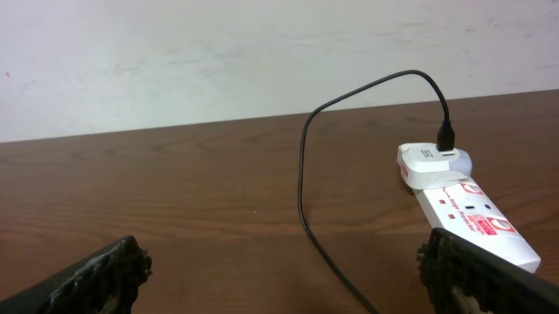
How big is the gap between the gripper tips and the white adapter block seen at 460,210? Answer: Roughly 0.268 m
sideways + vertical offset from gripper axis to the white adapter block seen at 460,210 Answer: 0.186 m to the right / 0.098 m down
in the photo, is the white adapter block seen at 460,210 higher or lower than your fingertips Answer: Higher
